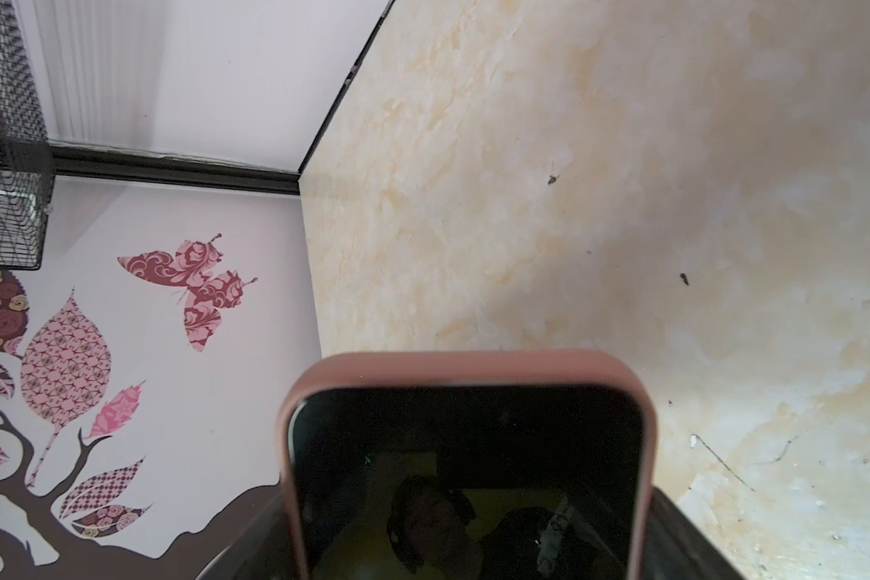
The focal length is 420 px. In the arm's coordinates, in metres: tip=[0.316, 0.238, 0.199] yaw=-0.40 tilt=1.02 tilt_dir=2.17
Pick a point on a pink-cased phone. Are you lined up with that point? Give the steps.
Pink-cased phone: at (557, 365)
Going straight down, the gripper lands at: (473, 517)
Error right in the picture ≈ 0.025 m
Error up in the picture ≈ 0.036 m
Picture right, in the arm's axes = (cos(yaw), sin(yaw)) = (cos(-0.40), sin(-0.40)) = (0.921, -0.389)
Picture up, in the arm's axes = (-sin(yaw), cos(yaw)) = (0.389, 0.921)
Move = error right * picture right + error up * picture up = 0.025 * (0.921, -0.389) + 0.036 * (0.389, 0.921) = (0.037, 0.023) m
Target = tip + move = (0.316, 0.238) + (0.037, 0.023) = (0.353, 0.261) m
Distance to move = sqrt(0.037^2 + 0.023^2) = 0.044 m
Lined up (within 0.02 m)? 0.044 >= 0.02, so no
